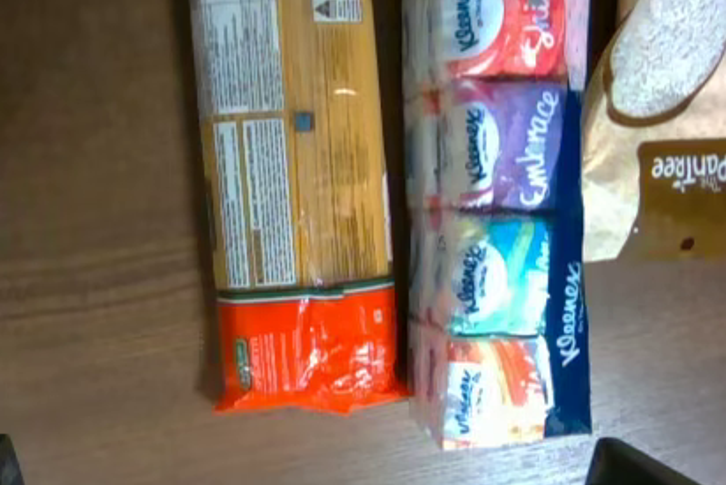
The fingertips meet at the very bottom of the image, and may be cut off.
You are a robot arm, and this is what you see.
[INFO] the pasta packet at <289, 171> left-right offset relative to the gripper: Left 0.8 cm
[INFO] the tissue pack at <503, 189> left-right offset relative to the gripper: Right 8.3 cm
[INFO] the brown bag at <707, 117> left-right offset relative to the gripper: Right 20.8 cm
[INFO] the brown bag at <707, 117> offset above or below gripper aim (wrist camera): Up 1.4 cm
